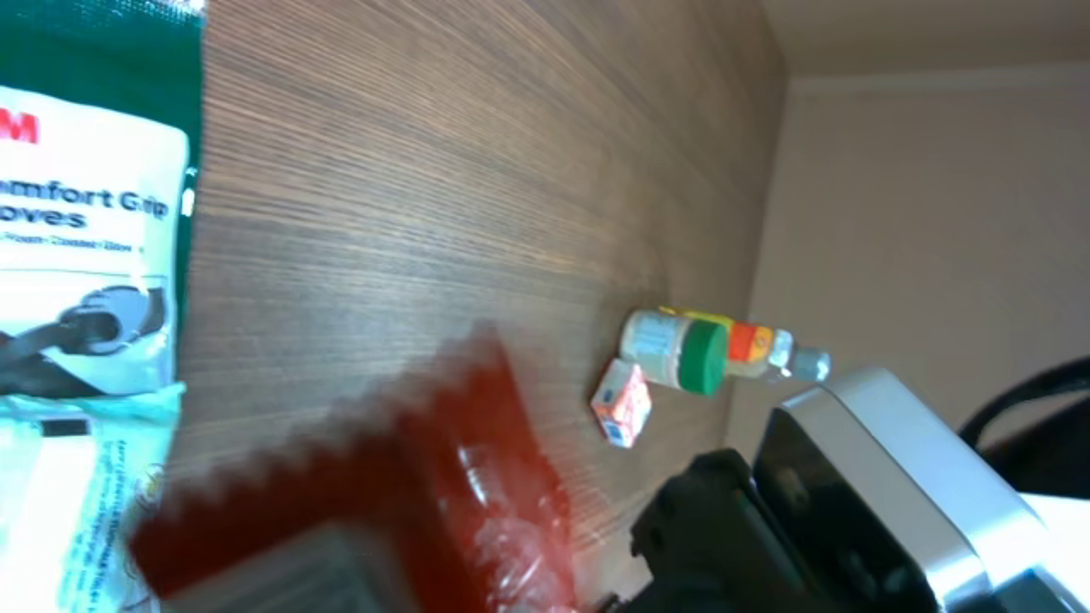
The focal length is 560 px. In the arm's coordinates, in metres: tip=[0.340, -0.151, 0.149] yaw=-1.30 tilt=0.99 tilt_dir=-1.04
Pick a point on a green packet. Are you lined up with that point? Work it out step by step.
Green packet: at (99, 57)
Where the gripper would land if lowered vertically: (161, 345)
Error right in the image ≈ -0.001 m
Error up in the image ≈ 0.087 m
Image right, in the arm's axes = (cos(yaw), sin(yaw)) = (cos(-1.30), sin(-1.30)) = (0.267, -0.964)
Image up, in the arm's axes = (-sin(yaw), cos(yaw)) = (0.964, 0.267)
Move = error right · image right + error up · image up = -0.001 · (0.267, -0.964) + 0.087 · (0.964, 0.267) = (0.084, 0.024) m
New position = tip + move = (0.340, -0.151) + (0.084, 0.024) = (0.424, -0.127) m
Length of the move = √(0.084² + 0.024²) = 0.087 m
Lined up (within 0.02 m)? 0.087 ≥ 0.02, so no
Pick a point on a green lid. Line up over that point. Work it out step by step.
Green lid: at (702, 365)
Where the gripper would land if lowered vertically: (161, 345)
Error right in the image ≈ 0.371 m
Error up in the image ≈ -0.101 m
Image right, in the arm's axes = (cos(yaw), sin(yaw)) = (cos(-1.30), sin(-1.30)) = (0.267, -0.964)
Image up, in the arm's axes = (-sin(yaw), cos(yaw)) = (0.964, 0.267)
Move = error right · image right + error up · image up = 0.371 · (0.267, -0.964) + (-0.101) · (0.964, 0.267) = (0.002, -0.385) m
New position = tip + move = (0.340, -0.151) + (0.002, -0.385) = (0.342, -0.536) m
Length of the move = √(0.002² + (-0.385)²) = 0.385 m
Already lined up (within 0.02 m)? 0.385 ≥ 0.02, so no
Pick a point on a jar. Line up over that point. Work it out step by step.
Jar: at (675, 346)
Where the gripper would land if lowered vertically: (161, 345)
Error right in the image ≈ 0.370 m
Error up in the image ≈ -0.089 m
Image right, in the arm's axes = (cos(yaw), sin(yaw)) = (cos(-1.30), sin(-1.30)) = (0.267, -0.964)
Image up, in the arm's axes = (-sin(yaw), cos(yaw)) = (0.964, 0.267)
Move = error right · image right + error up · image up = 0.370 · (0.267, -0.964) + (-0.089) · (0.964, 0.267) = (0.013, -0.380) m
New position = tip + move = (0.340, -0.151) + (0.013, -0.380) = (0.353, -0.531) m
Length of the move = √(0.013² + (-0.380)²) = 0.380 m
Already lined up (within 0.02 m)? 0.380 ≥ 0.02, so no
